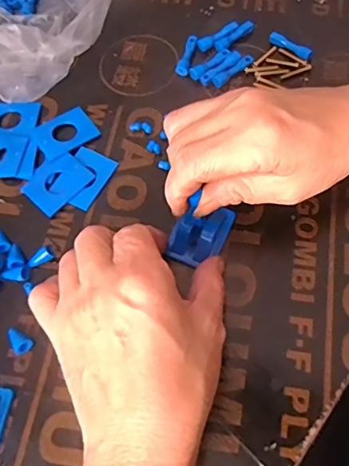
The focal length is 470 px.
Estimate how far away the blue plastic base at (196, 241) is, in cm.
30.9
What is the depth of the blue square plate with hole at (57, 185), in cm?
33.2
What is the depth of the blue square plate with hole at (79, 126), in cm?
35.0
